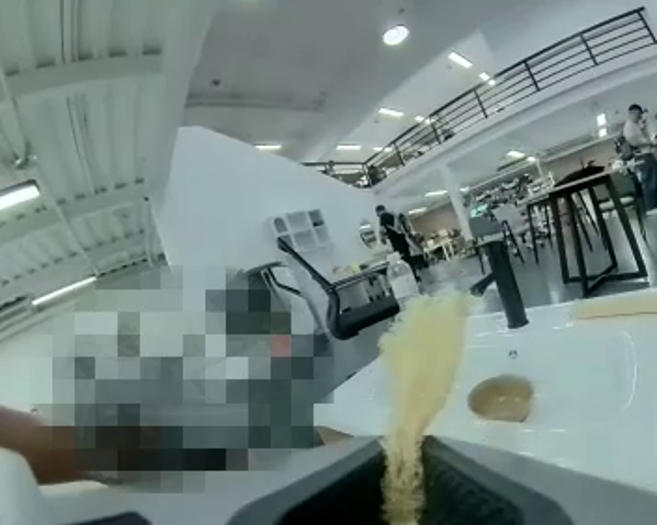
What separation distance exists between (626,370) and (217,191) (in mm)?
4114

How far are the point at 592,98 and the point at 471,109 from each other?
8.292 feet

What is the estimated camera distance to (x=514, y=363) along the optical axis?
408 mm

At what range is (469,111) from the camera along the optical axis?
5327 millimetres

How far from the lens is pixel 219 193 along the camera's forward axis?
3755 mm

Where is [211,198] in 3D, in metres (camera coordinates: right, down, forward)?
(-1.497, -0.807, 3.637)

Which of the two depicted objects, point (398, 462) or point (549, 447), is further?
point (549, 447)

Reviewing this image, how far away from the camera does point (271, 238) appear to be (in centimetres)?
412.8

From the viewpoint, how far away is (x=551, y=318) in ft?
1.318

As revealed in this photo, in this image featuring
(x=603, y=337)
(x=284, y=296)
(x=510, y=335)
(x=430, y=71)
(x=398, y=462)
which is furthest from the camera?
(x=430, y=71)

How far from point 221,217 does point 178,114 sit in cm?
159.3

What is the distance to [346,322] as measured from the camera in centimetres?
142.2

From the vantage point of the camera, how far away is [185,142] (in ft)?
11.832

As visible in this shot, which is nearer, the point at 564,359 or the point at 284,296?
the point at 564,359

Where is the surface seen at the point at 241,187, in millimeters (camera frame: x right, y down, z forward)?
(-1242, -1049, 4060)

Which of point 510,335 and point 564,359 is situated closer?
point 564,359

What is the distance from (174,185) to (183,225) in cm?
50.5

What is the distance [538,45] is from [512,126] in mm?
1757

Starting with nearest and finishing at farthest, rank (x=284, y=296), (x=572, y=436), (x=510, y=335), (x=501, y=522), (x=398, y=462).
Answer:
1. (x=501, y=522)
2. (x=398, y=462)
3. (x=572, y=436)
4. (x=510, y=335)
5. (x=284, y=296)

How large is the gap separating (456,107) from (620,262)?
5.470 meters

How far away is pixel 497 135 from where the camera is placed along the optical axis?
16.052 feet

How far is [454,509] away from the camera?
6.1 centimetres

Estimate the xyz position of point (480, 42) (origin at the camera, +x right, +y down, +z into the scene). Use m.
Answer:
(2.643, -4.493, 4.290)
